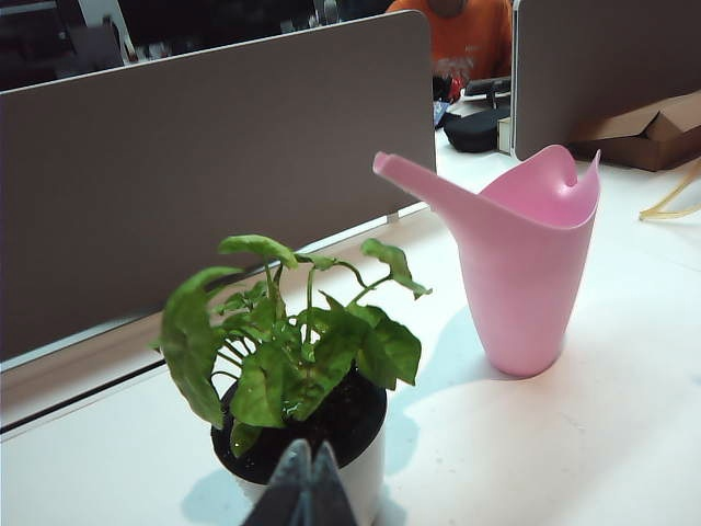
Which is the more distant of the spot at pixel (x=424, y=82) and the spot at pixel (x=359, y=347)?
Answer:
The spot at pixel (x=424, y=82).
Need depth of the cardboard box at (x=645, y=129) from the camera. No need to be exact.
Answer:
38 in.
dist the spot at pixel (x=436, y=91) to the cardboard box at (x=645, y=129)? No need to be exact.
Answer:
32 in.
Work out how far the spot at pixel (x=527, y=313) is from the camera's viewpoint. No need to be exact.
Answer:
19 in.
